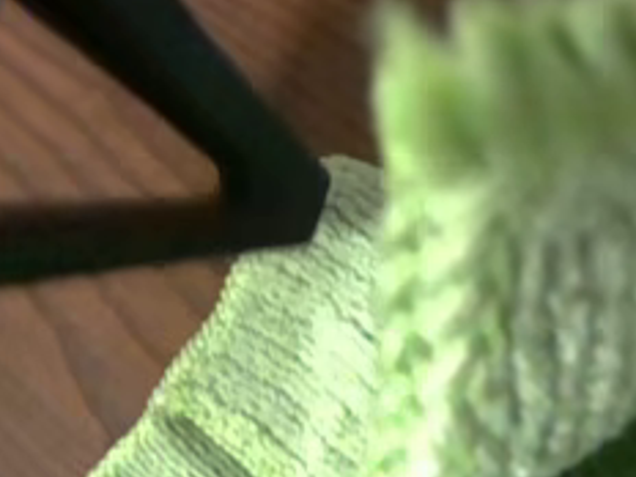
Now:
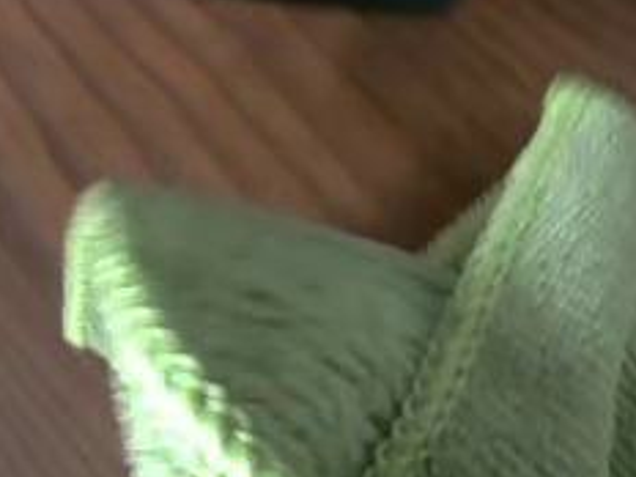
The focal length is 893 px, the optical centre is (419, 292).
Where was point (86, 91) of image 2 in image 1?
out of view
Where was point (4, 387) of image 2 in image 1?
out of view
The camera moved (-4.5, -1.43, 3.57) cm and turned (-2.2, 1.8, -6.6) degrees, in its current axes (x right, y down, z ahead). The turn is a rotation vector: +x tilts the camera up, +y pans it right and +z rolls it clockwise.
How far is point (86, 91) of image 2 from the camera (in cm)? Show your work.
In image 1: out of view, so can't triangulate
Depth: about 20.7 cm
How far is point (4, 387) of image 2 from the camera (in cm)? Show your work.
In image 1: out of view, so can't triangulate
Depth: about 18.4 cm
